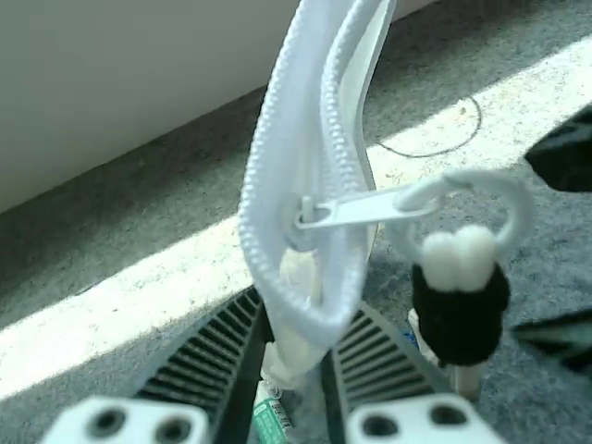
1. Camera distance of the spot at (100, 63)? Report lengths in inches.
Around 16.3 in
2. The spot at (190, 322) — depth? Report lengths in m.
Around 0.316 m
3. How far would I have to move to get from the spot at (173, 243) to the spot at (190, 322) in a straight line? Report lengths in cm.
Around 8.4 cm
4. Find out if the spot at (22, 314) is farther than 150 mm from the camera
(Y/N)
Y
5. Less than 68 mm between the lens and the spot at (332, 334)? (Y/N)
N
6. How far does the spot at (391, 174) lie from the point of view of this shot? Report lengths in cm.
Around 35.1 cm
